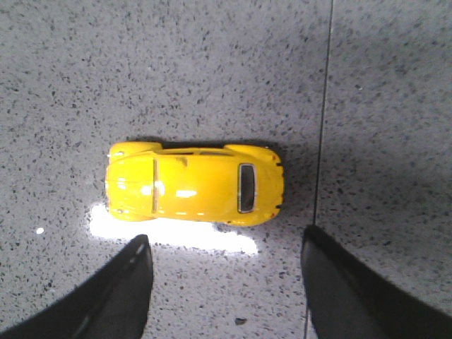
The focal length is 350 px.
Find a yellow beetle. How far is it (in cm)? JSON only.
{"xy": [231, 185], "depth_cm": 18.3}
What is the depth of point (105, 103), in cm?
22.7
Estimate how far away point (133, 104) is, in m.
0.225
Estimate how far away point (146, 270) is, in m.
0.102
